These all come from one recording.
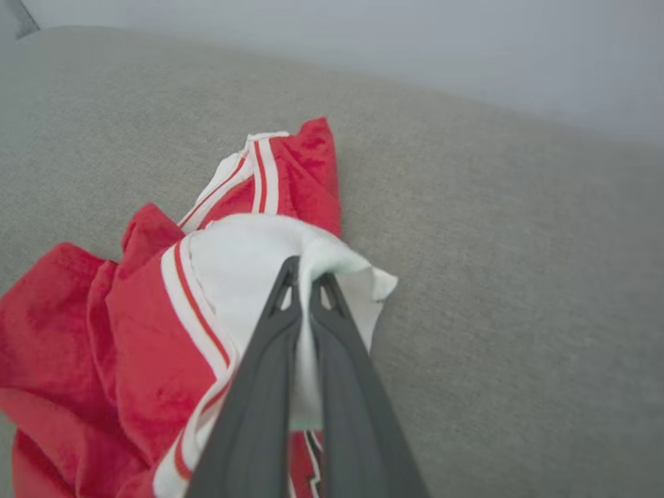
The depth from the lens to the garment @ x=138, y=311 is 15.2 cm.
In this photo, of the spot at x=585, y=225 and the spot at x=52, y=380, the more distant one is the spot at x=585, y=225.
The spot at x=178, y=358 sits 13.7 cm from the camera.
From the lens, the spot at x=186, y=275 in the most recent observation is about 14.0 cm away.
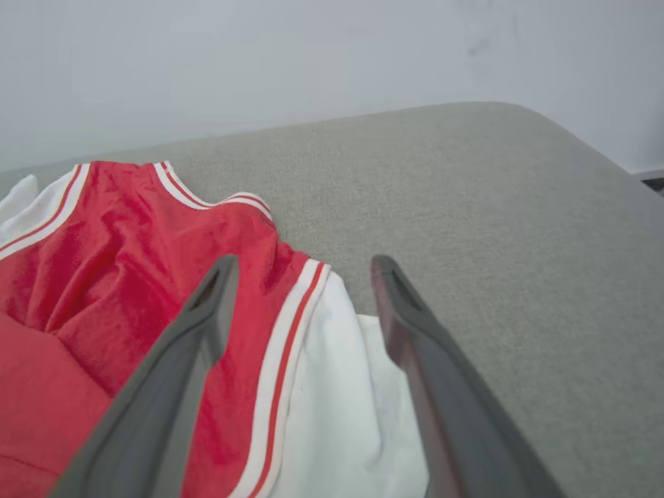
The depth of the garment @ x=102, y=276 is 21.6 cm.
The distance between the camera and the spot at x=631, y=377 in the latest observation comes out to 17.9 cm.
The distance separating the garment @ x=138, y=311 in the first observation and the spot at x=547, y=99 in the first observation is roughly 52.1 cm.
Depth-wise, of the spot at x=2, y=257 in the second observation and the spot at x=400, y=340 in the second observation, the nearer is the spot at x=400, y=340 in the second observation.
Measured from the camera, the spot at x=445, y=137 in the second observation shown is 36.8 cm away.
